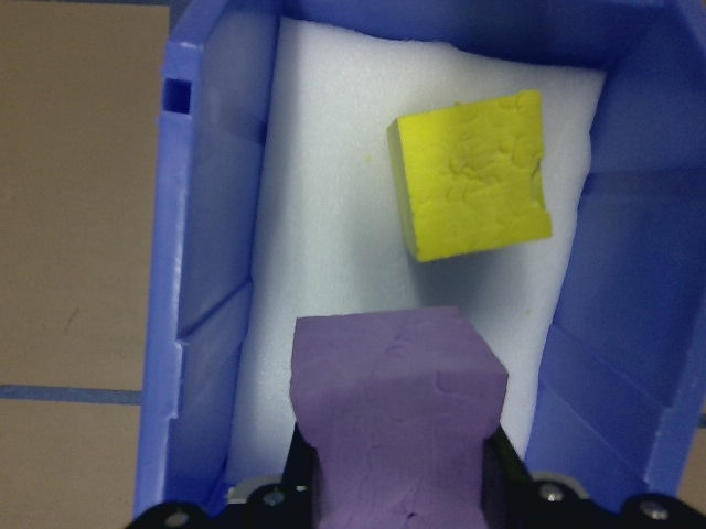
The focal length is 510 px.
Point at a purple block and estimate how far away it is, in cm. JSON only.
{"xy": [398, 391], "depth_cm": 13.6}
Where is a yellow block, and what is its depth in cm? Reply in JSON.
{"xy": [467, 160], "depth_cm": 21.1}
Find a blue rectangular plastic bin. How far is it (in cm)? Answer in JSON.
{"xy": [623, 364], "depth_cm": 21.7}
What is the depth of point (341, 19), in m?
0.254
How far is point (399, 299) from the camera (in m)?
0.279
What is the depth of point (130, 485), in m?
0.334
